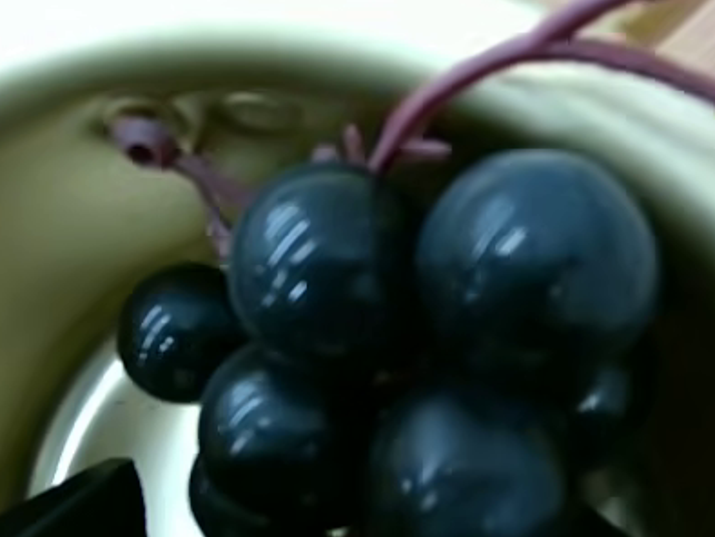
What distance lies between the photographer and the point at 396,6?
63 mm

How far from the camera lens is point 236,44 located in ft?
0.222

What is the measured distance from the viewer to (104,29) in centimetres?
7.1

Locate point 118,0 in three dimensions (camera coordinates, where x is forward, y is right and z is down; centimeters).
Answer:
(7.0, -2.3, -2.6)

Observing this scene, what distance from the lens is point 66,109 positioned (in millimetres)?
78

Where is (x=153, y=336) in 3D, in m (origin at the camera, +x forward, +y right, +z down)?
(0.095, -0.027, 0.009)

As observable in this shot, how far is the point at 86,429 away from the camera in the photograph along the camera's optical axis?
0.460 ft

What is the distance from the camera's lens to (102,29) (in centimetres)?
7.1

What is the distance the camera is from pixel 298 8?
65 millimetres

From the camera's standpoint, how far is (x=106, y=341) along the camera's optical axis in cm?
13.6

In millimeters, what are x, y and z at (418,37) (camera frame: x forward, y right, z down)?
(62, 5, -20)

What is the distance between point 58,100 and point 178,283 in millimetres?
29

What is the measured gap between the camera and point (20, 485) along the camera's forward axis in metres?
0.139
